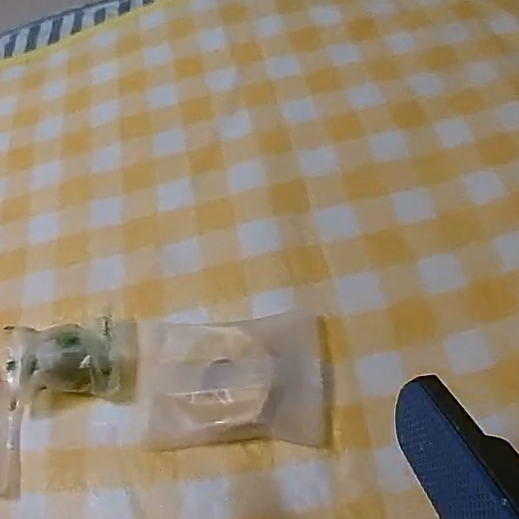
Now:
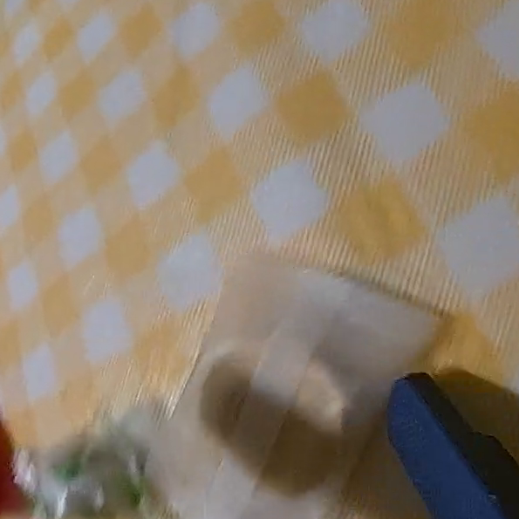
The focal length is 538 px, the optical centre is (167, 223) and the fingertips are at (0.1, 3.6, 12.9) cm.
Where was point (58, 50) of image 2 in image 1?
[129, 90]
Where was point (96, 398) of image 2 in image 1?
[84, 311]
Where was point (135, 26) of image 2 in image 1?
[194, 105]
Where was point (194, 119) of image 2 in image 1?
[214, 176]
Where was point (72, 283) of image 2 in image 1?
[90, 239]
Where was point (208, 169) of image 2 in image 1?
[214, 206]
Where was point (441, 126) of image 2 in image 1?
[354, 231]
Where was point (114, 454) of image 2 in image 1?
[87, 346]
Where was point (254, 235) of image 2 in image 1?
[231, 248]
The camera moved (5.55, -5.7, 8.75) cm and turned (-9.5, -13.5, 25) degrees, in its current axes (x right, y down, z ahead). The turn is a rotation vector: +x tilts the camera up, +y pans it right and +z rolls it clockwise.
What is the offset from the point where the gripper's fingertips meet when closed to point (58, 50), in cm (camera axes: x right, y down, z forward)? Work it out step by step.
Same point in image 1: (129, 90)
Lens distortion: significant, but it mostly cancels in the depth
Corrected for the turn = (129, 90) rotated by (9.5, 13.5, -25) degrees = (178, -4)
Parallax in x = 178 - 58 = 120 px
Pixels from centre = 178 - 167 = 11 px
Depth = (focal length * move right - pixels from centre * move ahead) / parallax = (538 * 5.55 - 11 * 8.75) / 120 = (2985.9 - 96.25) / 120 = 2889.65 / 120 = 24.1 cm
Right of the camera ~ -5.2 cm
Down from the camera ~ -8.2 cm
Offset = (right, down, depth) - fingertips = (-5.2, -8.2, 24.1) - (0.1, 3.6, 12.9) = (-5.3, -11.8, 11.2) cm
Would the fingertips close on that exact spot? no
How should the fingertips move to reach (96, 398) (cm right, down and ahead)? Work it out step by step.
Same point in image 1: (84, 311)
Lens distortion: small
Corrected for the turn = (84, 311) rotated by (9.5, 13.5, -25) degrees = (233, 222)
Parallax in y = 222 - 398 = -176 px
Pixels from centre = 222 - 223 = -1 px
Depth = (focal length * move down - pixels from centre * move ahead) / parallax = (538 * (-5.7) - (-1) * 8.75) / (-176) = (-3066.6 - (-8.75)) / (-176) = -3057.85 / (-176) = 17.4 cm
Right of the camera ~ -2.4 cm
Down from the camera ~ 5.9 cm
Offset = (right, down, depth) - fingertips = (-2.4, 5.9, 17.4) - (0.1, 3.6, 12.9) = (-2.5, 2.3, 4.5) cm
Would the fingertips close on that exact spot? no
